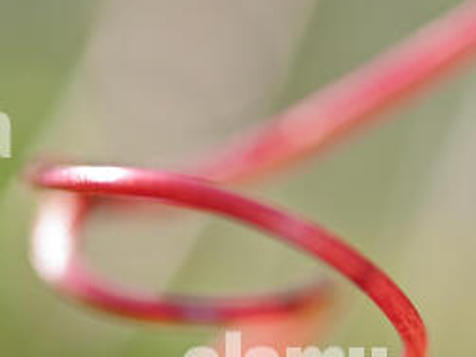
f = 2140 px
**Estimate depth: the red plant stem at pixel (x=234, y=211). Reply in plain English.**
About 3.0 inches from the camera.

